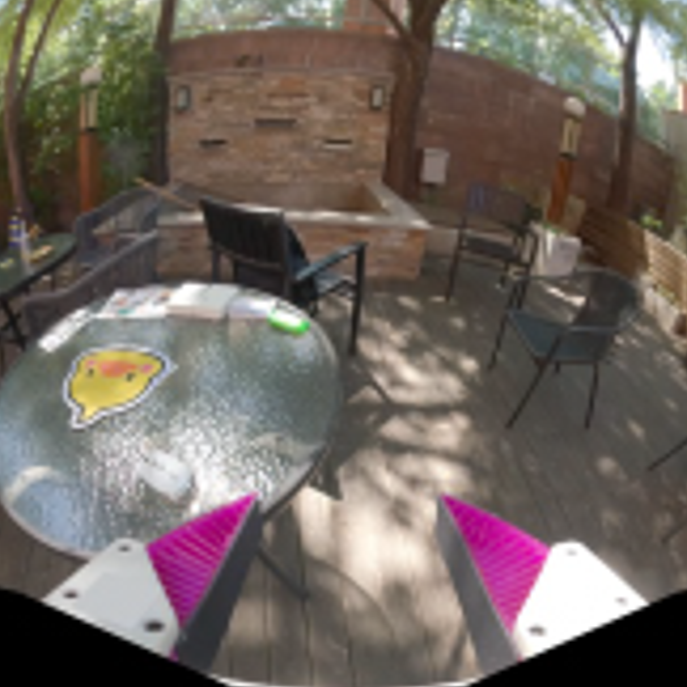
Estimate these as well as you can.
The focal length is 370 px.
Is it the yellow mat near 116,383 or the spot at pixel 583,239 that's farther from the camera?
The spot at pixel 583,239 is more distant.

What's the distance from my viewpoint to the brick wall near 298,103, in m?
Looks like 3.586 m.

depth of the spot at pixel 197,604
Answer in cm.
Estimated at 7.4 cm.

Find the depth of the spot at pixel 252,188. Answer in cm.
That's 395.2 cm.

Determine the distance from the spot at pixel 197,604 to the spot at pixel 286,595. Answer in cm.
Close to 112.0 cm.

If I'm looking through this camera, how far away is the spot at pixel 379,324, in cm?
230.6 cm or so.

